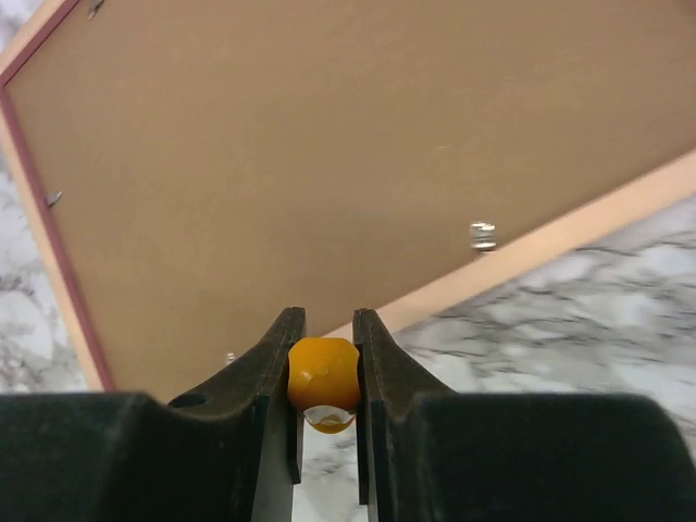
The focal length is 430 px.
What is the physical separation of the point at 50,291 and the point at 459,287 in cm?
34.3

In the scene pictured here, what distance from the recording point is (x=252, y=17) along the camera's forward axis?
26.2 centimetres

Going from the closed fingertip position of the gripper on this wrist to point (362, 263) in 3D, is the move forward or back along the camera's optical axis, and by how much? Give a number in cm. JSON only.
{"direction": "forward", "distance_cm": 9.0}

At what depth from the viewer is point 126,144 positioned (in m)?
0.306

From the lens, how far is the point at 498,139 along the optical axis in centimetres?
20.9

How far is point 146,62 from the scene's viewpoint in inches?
11.68

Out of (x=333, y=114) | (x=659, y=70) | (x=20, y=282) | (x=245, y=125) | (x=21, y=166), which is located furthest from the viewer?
(x=20, y=282)

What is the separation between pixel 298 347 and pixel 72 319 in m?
0.301

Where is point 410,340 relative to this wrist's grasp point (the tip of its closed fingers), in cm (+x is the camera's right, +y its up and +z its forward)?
(3.9, -2.4, 9.0)

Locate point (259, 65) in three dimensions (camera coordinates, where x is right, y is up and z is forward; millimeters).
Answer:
(-56, 121, 261)

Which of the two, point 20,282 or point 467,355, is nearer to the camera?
point 467,355

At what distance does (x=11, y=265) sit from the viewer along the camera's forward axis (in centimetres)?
38.0

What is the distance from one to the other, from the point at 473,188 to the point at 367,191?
5.7 cm

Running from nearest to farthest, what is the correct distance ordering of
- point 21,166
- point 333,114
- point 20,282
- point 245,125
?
point 333,114 → point 245,125 → point 21,166 → point 20,282

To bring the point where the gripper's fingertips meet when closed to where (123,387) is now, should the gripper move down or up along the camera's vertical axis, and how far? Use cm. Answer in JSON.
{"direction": "down", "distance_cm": 7.3}

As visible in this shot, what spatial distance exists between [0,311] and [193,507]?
0.456m

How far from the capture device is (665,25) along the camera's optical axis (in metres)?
0.182

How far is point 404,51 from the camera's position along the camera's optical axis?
0.226 metres

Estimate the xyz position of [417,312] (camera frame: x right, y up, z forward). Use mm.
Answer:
(35, -26, 226)

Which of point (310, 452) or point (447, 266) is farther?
point (310, 452)

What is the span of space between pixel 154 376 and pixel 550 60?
311 millimetres

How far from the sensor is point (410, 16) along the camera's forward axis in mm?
224

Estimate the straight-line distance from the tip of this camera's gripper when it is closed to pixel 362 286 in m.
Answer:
0.091

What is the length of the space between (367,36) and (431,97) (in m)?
0.052

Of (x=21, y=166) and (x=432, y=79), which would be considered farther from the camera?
(x=21, y=166)

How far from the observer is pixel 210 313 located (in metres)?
0.281

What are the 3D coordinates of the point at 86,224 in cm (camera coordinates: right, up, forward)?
(-20.4, 3.0, 32.6)
